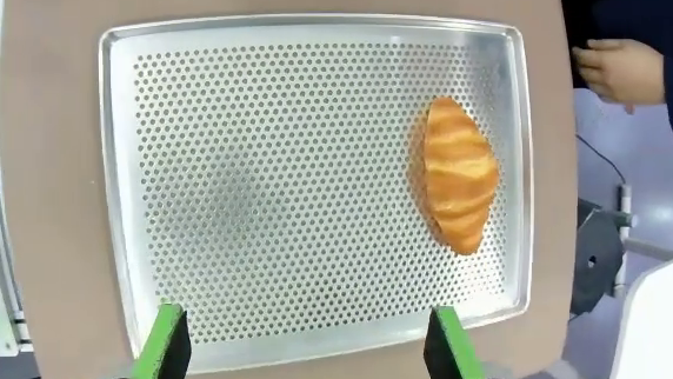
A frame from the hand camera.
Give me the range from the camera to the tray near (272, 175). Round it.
0.36 metres.

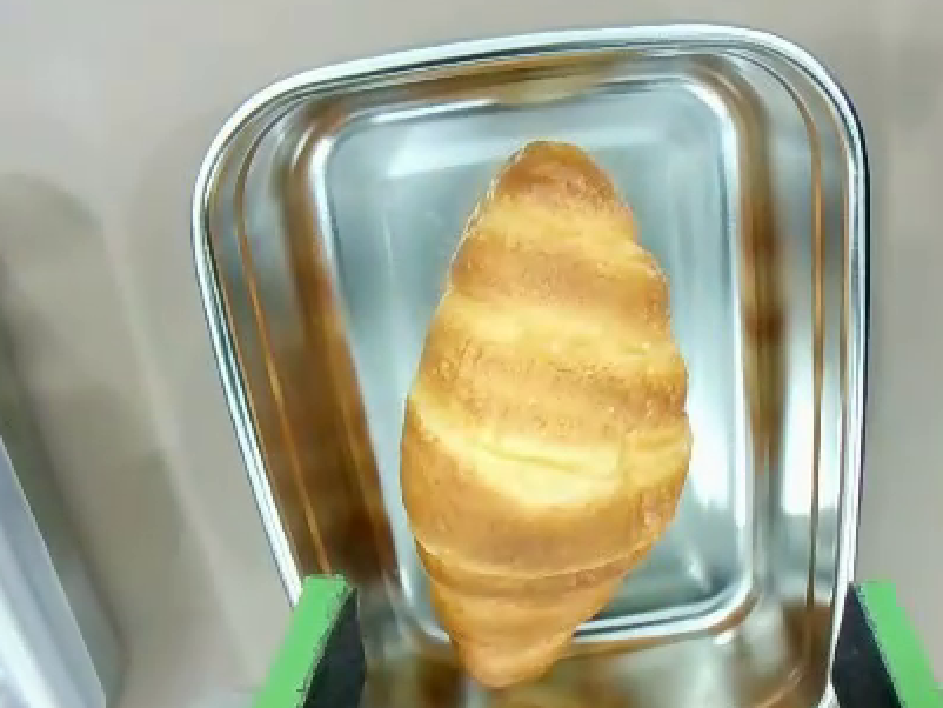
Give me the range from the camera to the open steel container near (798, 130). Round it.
0.17 metres.

